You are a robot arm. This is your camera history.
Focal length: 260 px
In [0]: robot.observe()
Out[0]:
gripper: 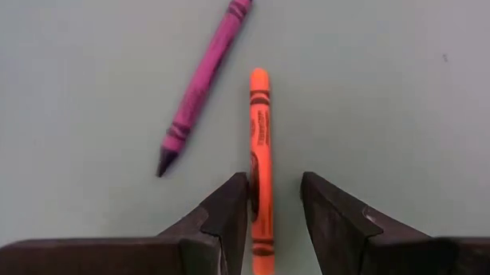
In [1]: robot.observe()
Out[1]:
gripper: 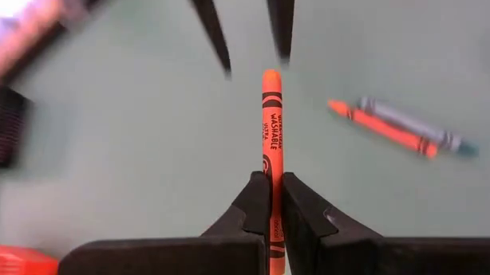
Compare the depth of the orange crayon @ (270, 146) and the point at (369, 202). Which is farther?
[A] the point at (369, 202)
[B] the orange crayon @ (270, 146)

A

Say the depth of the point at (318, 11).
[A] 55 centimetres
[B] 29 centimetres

B

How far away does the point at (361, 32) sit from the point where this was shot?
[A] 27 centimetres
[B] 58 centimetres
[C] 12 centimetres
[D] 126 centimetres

A

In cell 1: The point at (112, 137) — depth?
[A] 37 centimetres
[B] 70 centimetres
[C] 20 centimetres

A

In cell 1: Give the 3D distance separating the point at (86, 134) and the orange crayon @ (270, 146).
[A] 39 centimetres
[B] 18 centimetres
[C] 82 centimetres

A

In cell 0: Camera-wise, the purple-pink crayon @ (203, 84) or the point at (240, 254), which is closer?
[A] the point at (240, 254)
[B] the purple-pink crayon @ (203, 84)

A

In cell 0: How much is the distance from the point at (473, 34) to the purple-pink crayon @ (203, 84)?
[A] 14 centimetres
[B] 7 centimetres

A

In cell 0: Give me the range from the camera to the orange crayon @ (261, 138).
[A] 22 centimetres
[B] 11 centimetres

B

